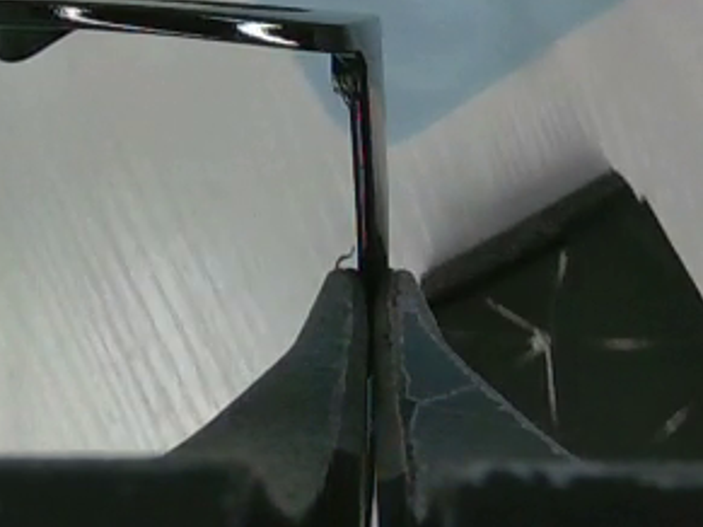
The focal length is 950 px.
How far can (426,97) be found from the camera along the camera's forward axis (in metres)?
0.217

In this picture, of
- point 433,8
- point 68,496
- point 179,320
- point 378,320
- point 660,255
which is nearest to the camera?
point 68,496

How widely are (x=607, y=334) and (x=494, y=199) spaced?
47 millimetres

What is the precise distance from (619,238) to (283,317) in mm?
85

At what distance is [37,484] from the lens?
0.035 metres

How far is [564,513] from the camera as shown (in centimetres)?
3.4

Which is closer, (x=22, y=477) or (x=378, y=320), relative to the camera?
(x=22, y=477)

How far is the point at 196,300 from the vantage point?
0.764ft

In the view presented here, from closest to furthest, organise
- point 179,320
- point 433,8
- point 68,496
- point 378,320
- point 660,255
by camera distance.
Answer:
point 68,496
point 378,320
point 660,255
point 433,8
point 179,320

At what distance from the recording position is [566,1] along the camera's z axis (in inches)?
8.24

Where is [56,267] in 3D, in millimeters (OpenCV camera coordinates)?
(-72, 0, 234)

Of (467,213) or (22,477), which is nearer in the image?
(22,477)

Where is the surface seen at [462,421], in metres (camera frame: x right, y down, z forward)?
(0.010, 0.014, 0.088)

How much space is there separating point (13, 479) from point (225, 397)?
20.4 centimetres

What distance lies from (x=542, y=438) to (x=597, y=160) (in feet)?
0.477

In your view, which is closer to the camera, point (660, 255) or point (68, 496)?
point (68, 496)

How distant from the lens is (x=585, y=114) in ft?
0.705

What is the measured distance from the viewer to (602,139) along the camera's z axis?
8.50 inches

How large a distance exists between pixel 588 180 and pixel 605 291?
40 mm

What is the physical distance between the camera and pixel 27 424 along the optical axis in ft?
0.800

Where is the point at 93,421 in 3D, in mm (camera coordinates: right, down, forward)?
(-64, 39, 242)

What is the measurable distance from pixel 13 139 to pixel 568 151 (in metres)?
0.132

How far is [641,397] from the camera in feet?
0.631
